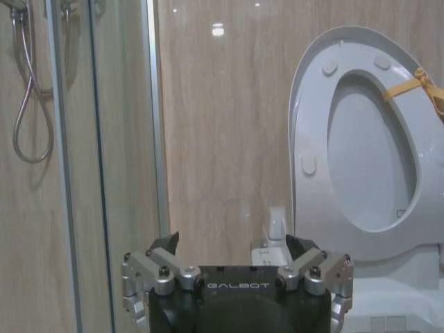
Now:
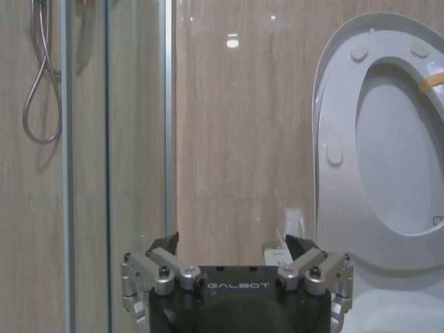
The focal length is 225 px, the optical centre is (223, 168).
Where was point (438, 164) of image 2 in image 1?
[399, 164]
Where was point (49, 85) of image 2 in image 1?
[37, 104]
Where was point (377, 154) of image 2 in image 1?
[348, 158]
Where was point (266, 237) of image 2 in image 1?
[253, 237]
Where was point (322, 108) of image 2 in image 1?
[298, 122]
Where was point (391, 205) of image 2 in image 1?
[361, 203]
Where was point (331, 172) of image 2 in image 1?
[306, 181]
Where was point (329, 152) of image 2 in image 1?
[304, 164]
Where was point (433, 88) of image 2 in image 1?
[394, 98]
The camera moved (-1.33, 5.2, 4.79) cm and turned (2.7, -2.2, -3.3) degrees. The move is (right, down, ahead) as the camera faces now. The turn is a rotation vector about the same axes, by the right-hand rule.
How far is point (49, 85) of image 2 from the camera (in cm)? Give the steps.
Same point in image 1: (37, 104)
Lens distortion: small, but non-square pixels can throw off triangulation
Estimated depth ≈ 84.8 cm
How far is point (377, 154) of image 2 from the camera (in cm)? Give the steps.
Same point in image 1: (348, 158)
Lens distortion: small
Corrected for the turn = (348, 158) rotated by (-2.7, 2.2, 3.3) degrees = (360, 176)
Disparity in y = 176 − 154 = 22 px
Pixels from centre = 176 − 168 = 8 px
Depth = (focal length × move down − pixels from centre × move ahead) / disparity = (225 × 5.2 − 8 × 4.79) / 22 = (1170 − 38.32) / 22 = 1131.68 / 22 = 51.4 cm
